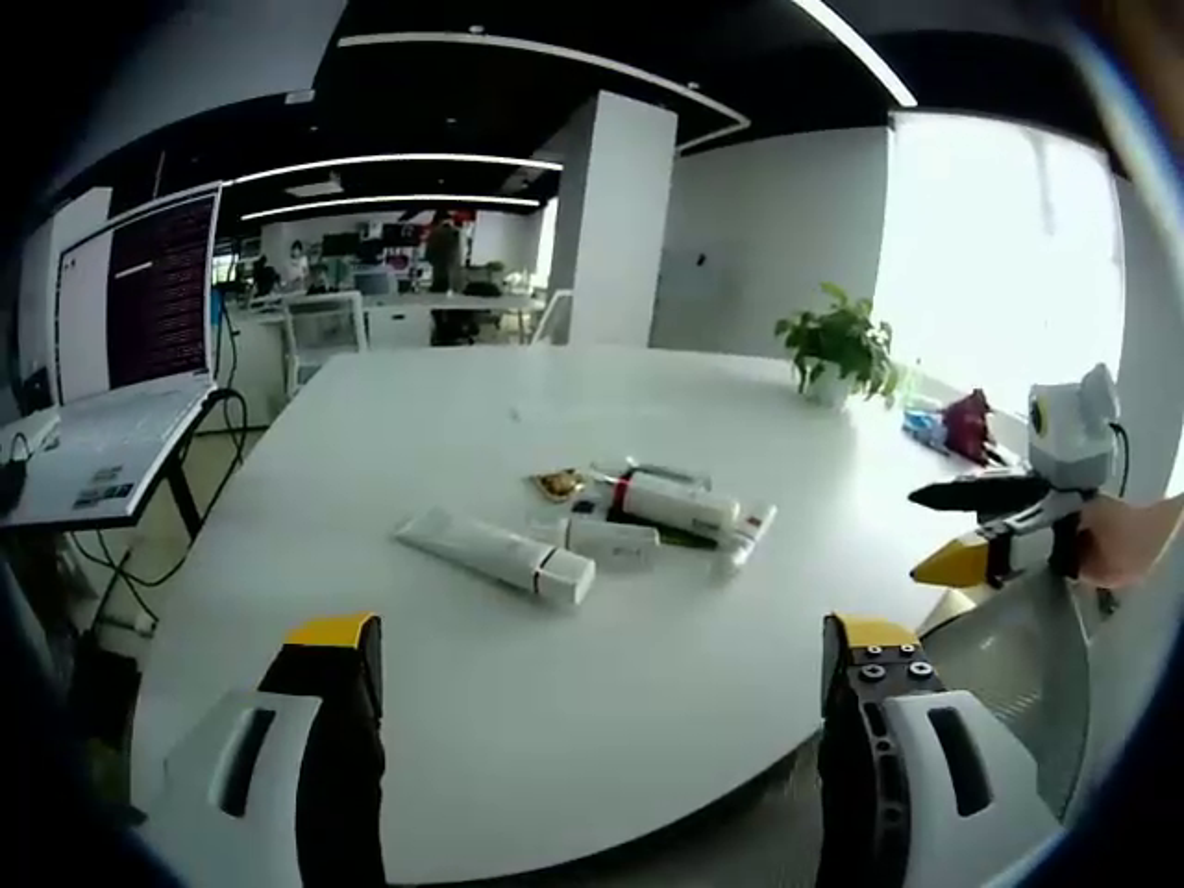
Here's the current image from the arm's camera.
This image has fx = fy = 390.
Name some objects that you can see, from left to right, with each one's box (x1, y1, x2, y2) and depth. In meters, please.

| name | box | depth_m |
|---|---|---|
| white desk | [131, 348, 968, 884] | 0.187 |
| white desk | [257, 294, 546, 350] | 2.078 |
| white chair | [283, 290, 368, 400] | 1.513 |
| computer monitor | [322, 233, 361, 257] | 3.895 |
| computer monitor | [357, 239, 383, 265] | 4.167 |
| computer monitor | [381, 224, 422, 248] | 4.213 |
| white tube | [394, 507, 596, 607] | 0.292 |
| white chair | [529, 290, 574, 346] | 2.144 |
| white tube | [531, 514, 660, 570] | 0.348 |
| white tube | [610, 472, 738, 542] | 0.381 |
| white tube | [723, 505, 777, 570] | 0.360 |
| green potted plant | [775, 281, 899, 407] | 0.903 |
| blue plastic package | [903, 409, 949, 453] | 0.836 |

